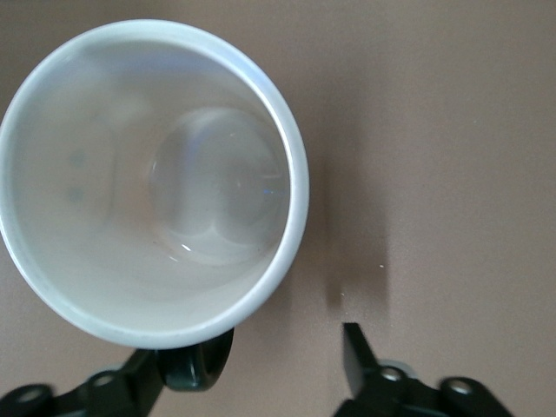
> I'd like to know the distance between the surface at (x=155, y=225) and the surface at (x=24, y=137). Roughly is fine.
approximately 90 millimetres
> I'd like to know the distance between the surface at (x=177, y=33) and the surface at (x=124, y=141). Roughly is fine.
approximately 77 millimetres
> I'd like to know the distance between the surface at (x=23, y=343) and the surface at (x=284, y=257). Roughly is fine.
approximately 194 millimetres
> The surface at (x=23, y=343) or the surface at (x=177, y=33): which one is farther away from the camera?
the surface at (x=23, y=343)
> Looking at this photo, what's the depth of the surface at (x=155, y=225)? Roughly is fine.
approximately 186 millimetres
> How far is the surface at (x=124, y=141) from where the picture was taken? Roughly is fine.
approximately 160 millimetres
> Find the distance between the surface at (x=24, y=137) and the camera. Roughly is fine.
approximately 102 millimetres
